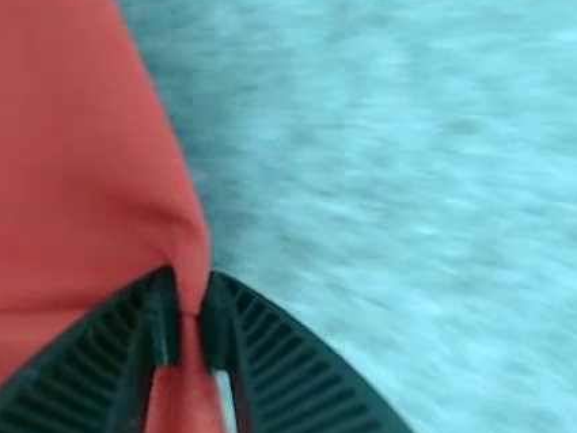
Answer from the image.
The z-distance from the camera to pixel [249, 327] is 11 cm.
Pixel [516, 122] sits 13 cm from the camera.
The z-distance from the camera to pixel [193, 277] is 13 cm.
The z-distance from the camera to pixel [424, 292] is 14 cm.
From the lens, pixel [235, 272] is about 13 cm away.
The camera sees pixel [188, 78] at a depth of 13 cm.
